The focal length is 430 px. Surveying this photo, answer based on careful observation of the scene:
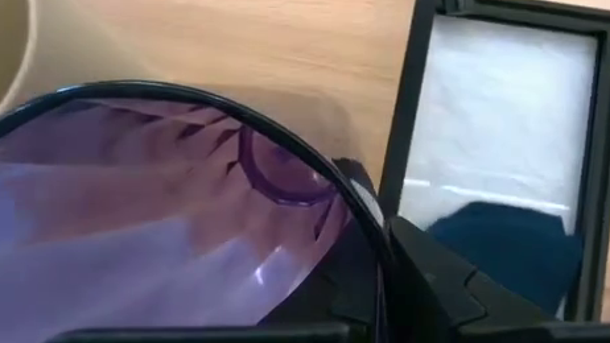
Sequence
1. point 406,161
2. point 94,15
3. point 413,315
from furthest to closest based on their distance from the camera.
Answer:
1. point 94,15
2. point 406,161
3. point 413,315

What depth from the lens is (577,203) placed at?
1.149ft

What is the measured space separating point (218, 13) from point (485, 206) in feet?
0.855

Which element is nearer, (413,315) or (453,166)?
(413,315)

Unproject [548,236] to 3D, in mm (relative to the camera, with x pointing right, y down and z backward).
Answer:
(203, 55, -340)

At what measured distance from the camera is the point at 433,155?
37.7cm

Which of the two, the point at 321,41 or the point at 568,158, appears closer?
the point at 321,41

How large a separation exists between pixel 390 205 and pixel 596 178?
24.4 centimetres

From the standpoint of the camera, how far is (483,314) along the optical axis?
6.0cm

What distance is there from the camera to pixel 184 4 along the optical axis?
26.6cm

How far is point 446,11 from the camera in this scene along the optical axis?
1.221ft

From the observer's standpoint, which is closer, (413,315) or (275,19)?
(413,315)

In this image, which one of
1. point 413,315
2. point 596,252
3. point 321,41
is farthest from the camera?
point 596,252

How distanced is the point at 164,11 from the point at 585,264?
1.197 ft

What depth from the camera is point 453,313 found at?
0.204ft

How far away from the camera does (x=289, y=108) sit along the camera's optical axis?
247 millimetres

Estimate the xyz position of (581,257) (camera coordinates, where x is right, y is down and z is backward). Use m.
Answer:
(0.227, 0.071, -0.332)

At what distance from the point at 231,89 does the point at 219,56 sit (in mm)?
22

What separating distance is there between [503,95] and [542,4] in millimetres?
88

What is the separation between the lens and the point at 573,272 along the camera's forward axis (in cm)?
33.0

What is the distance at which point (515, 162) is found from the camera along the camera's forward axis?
364 mm

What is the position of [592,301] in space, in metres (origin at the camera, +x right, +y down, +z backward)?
(0.233, 0.106, -0.327)

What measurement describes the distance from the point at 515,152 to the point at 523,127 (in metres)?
0.024
